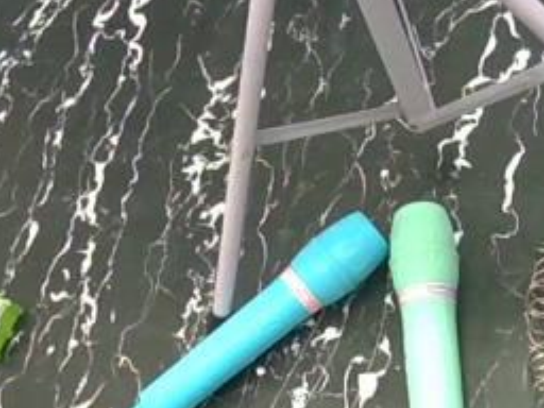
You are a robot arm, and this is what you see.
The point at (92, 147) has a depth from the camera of 765 mm.
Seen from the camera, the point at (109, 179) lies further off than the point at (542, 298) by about 211 mm.
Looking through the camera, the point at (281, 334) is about 567 mm away.
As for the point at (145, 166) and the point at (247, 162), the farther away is the point at (145, 166).
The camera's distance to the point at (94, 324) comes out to 660 mm.
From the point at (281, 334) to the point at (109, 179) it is 249 mm.
